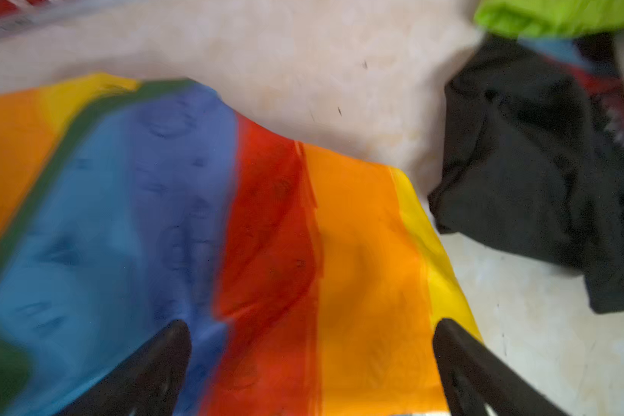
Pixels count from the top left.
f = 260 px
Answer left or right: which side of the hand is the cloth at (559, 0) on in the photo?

right

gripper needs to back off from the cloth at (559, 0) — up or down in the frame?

down

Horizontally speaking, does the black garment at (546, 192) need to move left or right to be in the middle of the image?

left

